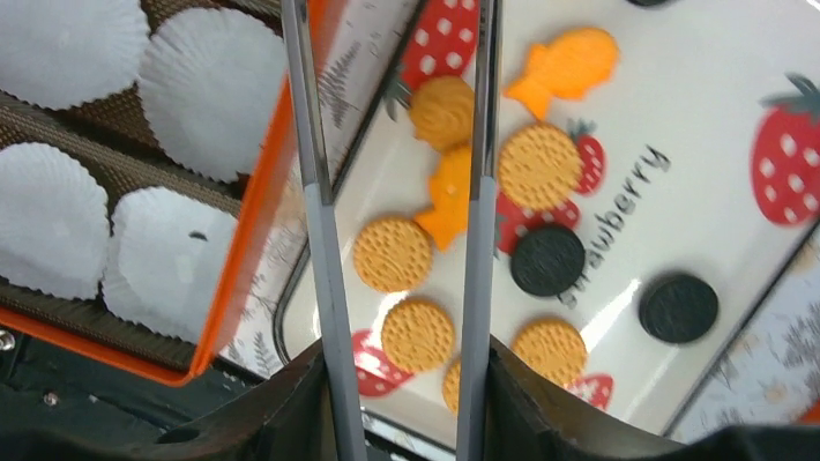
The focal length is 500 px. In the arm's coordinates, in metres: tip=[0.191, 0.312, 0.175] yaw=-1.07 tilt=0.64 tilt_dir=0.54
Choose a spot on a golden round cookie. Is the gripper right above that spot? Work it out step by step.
Golden round cookie: at (541, 166)
Spot straight below the gripper: (419, 252)
Error right in the picture ≈ 0.071 m
Error up in the picture ≈ 0.050 m
Picture right, in the arm's axes = (cos(yaw), sin(yaw)) = (cos(-1.07), sin(-1.07)) = (0.480, -0.877)
Picture up, in the arm's axes = (-sin(yaw), cos(yaw)) = (0.877, 0.480)
Move = error right · picture right + error up · picture up = 0.071 · (0.480, -0.877) + 0.050 · (0.877, 0.480) = (0.078, -0.038) m
Target = tip + move = (0.191, 0.312) + (0.078, -0.038) = (0.269, 0.274) m
Distance to move = √(0.078² + (-0.038)²) = 0.087 m
Lined up (within 0.02 m)? 0.087 ≥ 0.02, so no
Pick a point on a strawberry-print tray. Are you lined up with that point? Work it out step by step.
Strawberry-print tray: at (728, 127)
Spot straight below the gripper: (419, 252)
Error right in the picture ≈ 0.182 m
Error up in the picture ≈ 0.072 m
Picture right, in the arm's axes = (cos(yaw), sin(yaw)) = (cos(-1.07), sin(-1.07)) = (0.480, -0.877)
Picture up, in the arm's axes = (-sin(yaw), cos(yaw)) = (0.877, 0.480)
Move = error right · picture right + error up · picture up = 0.182 · (0.480, -0.877) + 0.072 · (0.877, 0.480) = (0.151, -0.125) m
Target = tip + move = (0.191, 0.312) + (0.151, -0.125) = (0.342, 0.187) m
Distance to move = √(0.151² + (-0.125)²) = 0.196 m
Lined up (within 0.02 m)? 0.196 ≥ 0.02, so no
